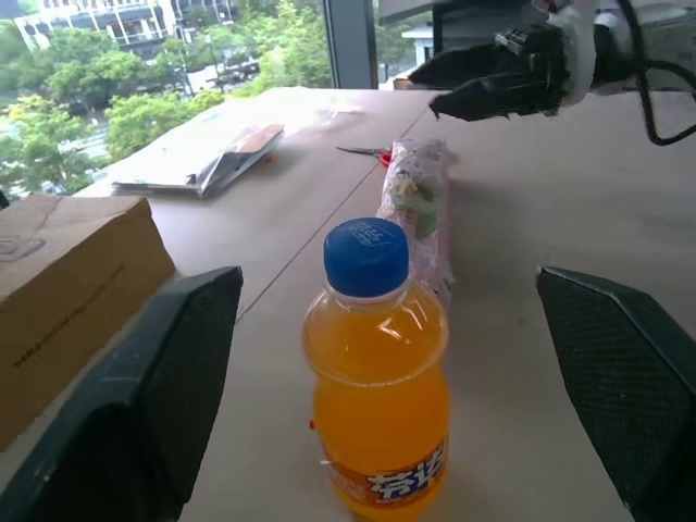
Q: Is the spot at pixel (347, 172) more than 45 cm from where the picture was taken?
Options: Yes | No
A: Yes
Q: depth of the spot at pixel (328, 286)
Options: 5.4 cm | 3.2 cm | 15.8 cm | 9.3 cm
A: 15.8 cm
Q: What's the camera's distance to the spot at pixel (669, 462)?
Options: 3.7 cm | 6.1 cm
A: 6.1 cm
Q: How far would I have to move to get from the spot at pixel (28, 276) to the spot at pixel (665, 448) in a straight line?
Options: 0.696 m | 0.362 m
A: 0.362 m
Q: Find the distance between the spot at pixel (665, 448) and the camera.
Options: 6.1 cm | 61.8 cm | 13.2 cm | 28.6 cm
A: 6.1 cm
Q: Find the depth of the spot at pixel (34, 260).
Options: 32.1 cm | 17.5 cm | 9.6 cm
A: 32.1 cm
